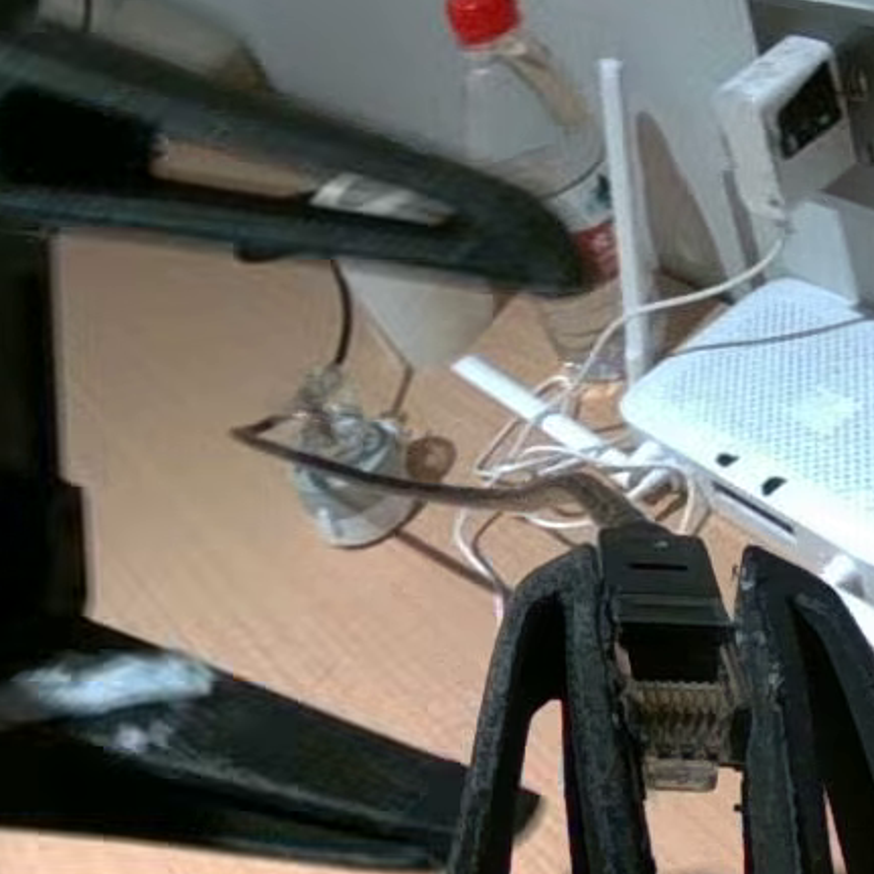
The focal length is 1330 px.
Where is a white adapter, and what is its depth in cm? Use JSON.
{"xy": [777, 102], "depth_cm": 52.4}
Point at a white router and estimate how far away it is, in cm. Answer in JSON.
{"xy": [842, 416], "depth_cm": 58.8}
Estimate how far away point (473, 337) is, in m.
0.797
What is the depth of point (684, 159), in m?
0.679
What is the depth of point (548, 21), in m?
0.702
